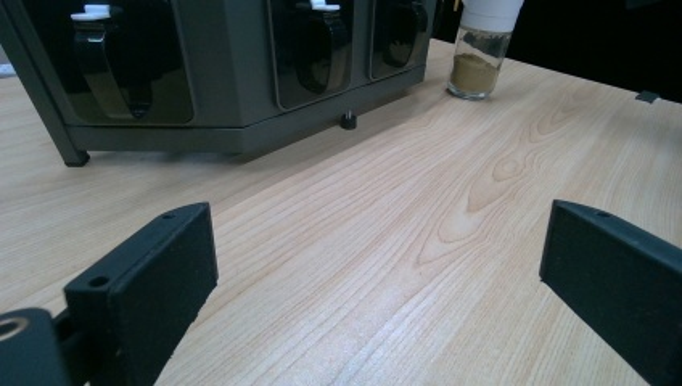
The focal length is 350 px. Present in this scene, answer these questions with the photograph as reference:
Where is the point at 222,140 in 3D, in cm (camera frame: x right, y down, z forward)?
(-8.2, -3.7, 24.1)

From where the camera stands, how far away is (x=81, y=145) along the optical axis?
9.74 inches

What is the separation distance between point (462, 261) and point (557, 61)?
25.59 inches

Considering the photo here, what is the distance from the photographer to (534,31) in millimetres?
693

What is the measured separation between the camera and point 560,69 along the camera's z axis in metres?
0.67

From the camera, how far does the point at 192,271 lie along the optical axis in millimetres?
83

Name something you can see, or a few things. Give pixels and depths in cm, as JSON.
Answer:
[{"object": "spice jar", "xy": [481, 55], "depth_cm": 40.4}, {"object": "rack", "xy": [234, 79], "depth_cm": 21.6}]

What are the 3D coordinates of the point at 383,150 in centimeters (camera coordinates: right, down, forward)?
(3.8, -3.9, 31.4)

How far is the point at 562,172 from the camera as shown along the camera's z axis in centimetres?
30.7

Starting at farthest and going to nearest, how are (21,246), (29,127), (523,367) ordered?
(29,127) > (21,246) > (523,367)

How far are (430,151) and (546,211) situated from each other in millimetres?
107

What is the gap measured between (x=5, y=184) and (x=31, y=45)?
3.75 inches

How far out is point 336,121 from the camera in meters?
0.35

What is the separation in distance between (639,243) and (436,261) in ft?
0.46

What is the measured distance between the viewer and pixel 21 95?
0.35 m

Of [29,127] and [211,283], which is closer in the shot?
[211,283]

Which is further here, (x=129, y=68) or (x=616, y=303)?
(x=129, y=68)

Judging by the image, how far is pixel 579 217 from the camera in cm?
8.2
